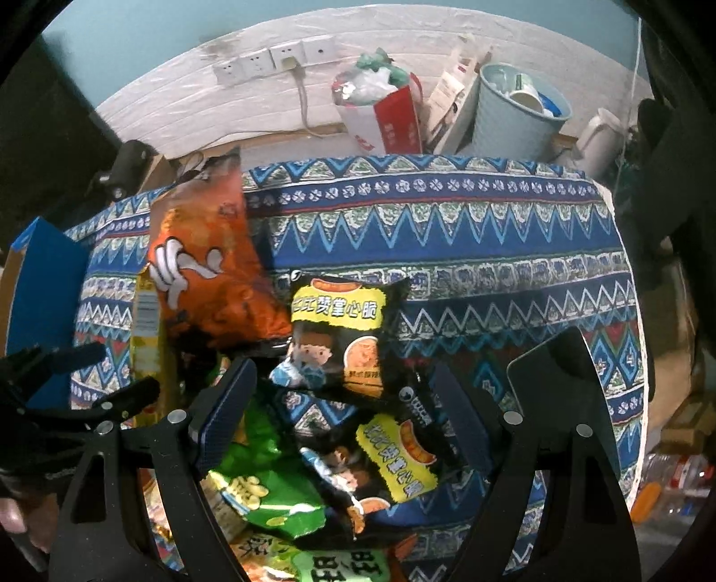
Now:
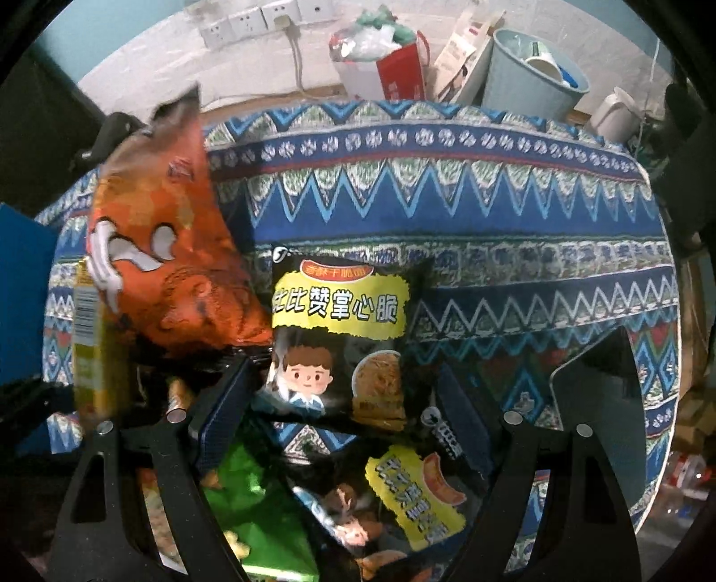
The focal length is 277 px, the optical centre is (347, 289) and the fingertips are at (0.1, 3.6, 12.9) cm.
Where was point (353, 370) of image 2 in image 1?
[345, 349]
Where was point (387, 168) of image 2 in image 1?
[374, 211]
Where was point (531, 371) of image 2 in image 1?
[490, 364]
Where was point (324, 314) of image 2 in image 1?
[327, 313]
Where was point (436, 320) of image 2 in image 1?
[411, 324]
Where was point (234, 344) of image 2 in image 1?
[265, 335]
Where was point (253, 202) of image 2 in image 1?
[273, 237]
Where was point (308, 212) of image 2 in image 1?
[315, 245]
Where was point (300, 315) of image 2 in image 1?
[311, 313]
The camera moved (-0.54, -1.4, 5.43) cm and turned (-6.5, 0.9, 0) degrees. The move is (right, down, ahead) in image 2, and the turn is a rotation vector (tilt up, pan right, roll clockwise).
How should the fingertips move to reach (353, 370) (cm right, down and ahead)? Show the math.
Same point in image 1: (345, 349)
Lens distortion: small
Corrected for the turn = (345, 349) rotated by (6.5, -0.9, 0) degrees = (341, 317)
Shift in y = 317 - 370 = -53 px
Pixels from centre = 317 - 289 = 28 px
Depth = (focal length · move down - pixels from centre · move ahead) / shift = (277 · (-1.4) - 28 · 5.43) / (-53) = (-387.8 - 152.04) / (-53) = -539.84 / (-53) = 10.2 cm
Right of the camera = (x - centre x) · depth / focal length = (353 - 347) · 10.2 / 277 = 0.2 cm
Down from the camera = (y - centre y) · depth / focal length = (370 - 289) · 10.2 / 277 = 3.0 cm
Offset = (right, down, depth) - fingertips = (0.2, 3.0, 10.2) - (0.1, 3.6, 12.9) = (0.1, -0.6, -2.7) cm
Would the fingertips close on that exact spot? maybe
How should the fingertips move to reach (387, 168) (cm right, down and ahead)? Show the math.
Same point in image 1: (374, 211)
Lens distortion: too large to triangulate
Depth ≈ 15.2 cm
Right of the camera ≈ 2.4 cm
Down from the camera ≈ -7.2 cm
Offset = (right, down, depth) - fingertips = (2.4, -7.2, 15.2) - (0.1, 3.6, 12.9) = (2.3, -10.8, 2.3) cm
Would the fingertips close on that exact spot? no
